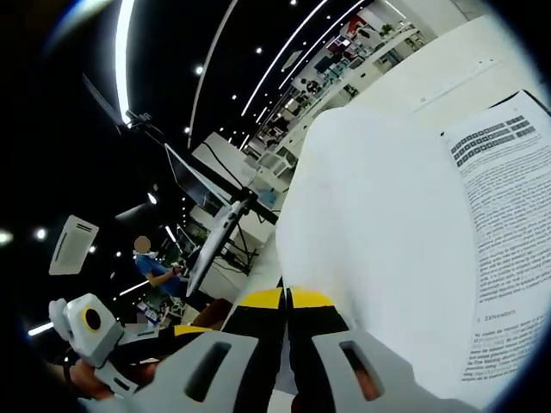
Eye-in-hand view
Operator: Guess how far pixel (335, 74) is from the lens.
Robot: Estimated at 420.5 cm.
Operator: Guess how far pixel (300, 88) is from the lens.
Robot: Estimated at 494.9 cm.
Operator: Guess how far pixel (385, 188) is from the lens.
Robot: Estimated at 21.8 cm.
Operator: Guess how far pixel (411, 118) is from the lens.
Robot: Estimated at 24.5 cm.
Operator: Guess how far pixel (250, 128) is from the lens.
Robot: Estimated at 521.8 cm.
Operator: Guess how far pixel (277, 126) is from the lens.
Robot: Estimated at 480.3 cm.
